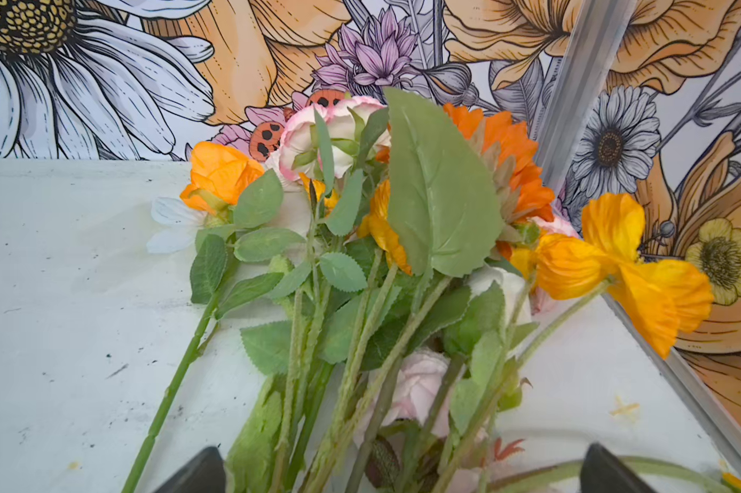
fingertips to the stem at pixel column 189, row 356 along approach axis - 10.1cm
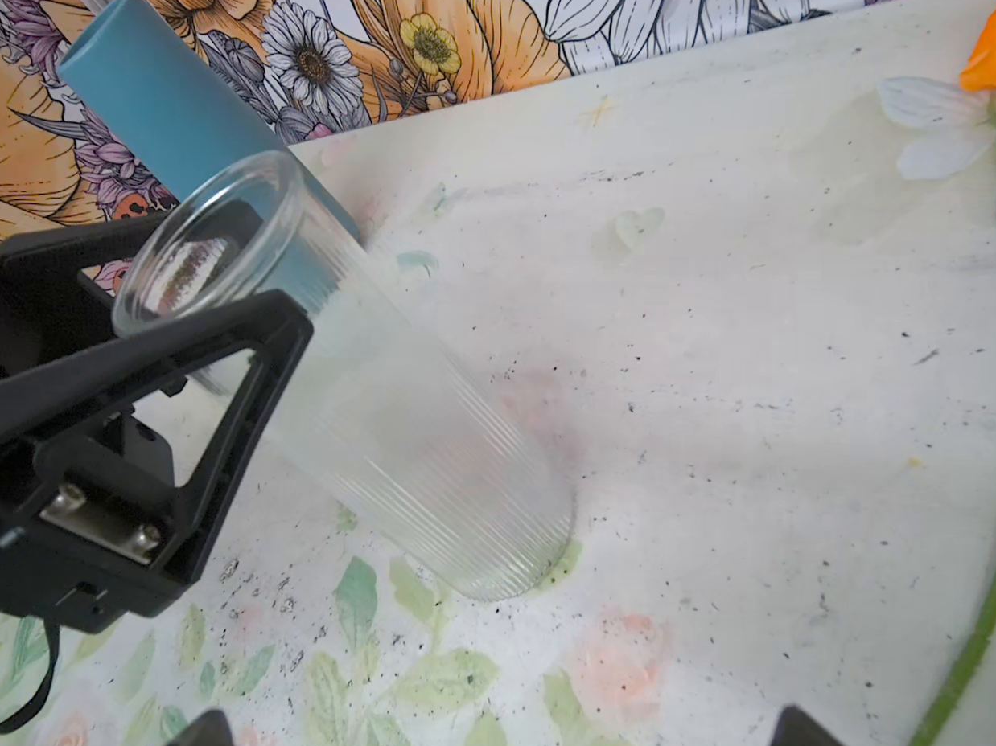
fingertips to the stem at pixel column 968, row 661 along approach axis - 7.5cm
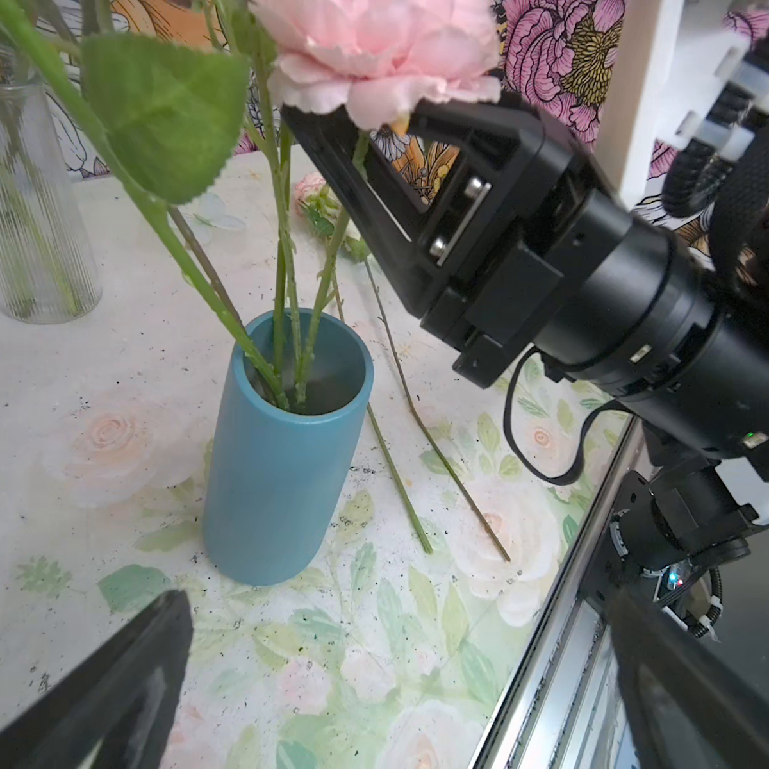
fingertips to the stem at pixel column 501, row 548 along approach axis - 25.2cm
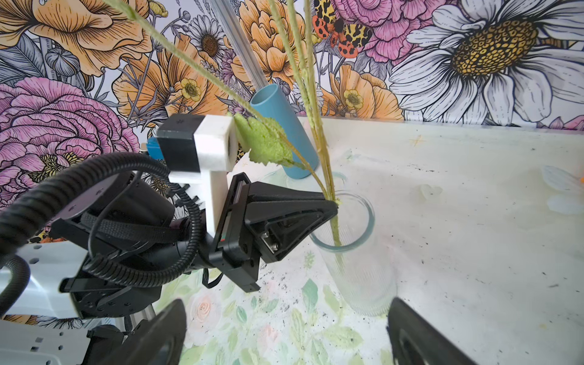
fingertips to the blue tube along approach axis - 38.0cm
